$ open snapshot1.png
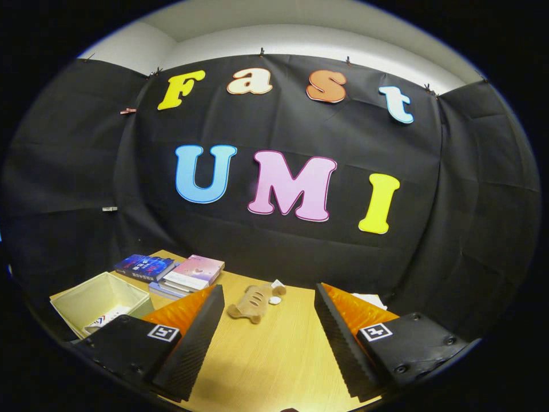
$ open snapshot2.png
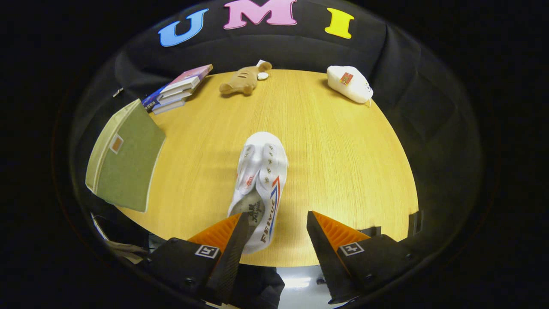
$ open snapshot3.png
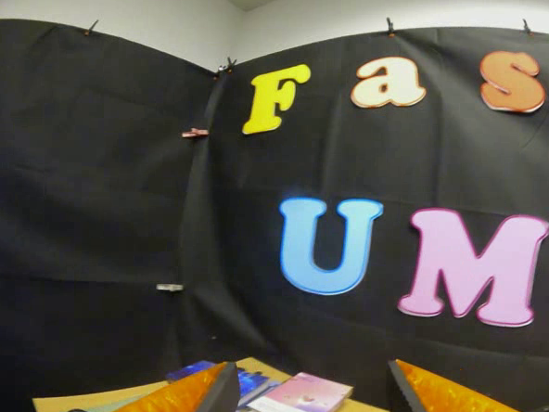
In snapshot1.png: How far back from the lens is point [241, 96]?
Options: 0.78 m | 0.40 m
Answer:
0.78 m
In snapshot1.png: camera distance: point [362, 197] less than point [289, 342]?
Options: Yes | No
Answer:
No
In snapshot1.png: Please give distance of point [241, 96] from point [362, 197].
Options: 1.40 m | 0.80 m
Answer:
0.80 m
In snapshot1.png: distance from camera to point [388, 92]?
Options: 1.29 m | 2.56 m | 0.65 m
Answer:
0.65 m
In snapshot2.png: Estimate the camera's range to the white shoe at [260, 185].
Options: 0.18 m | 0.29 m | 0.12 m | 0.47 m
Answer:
0.18 m
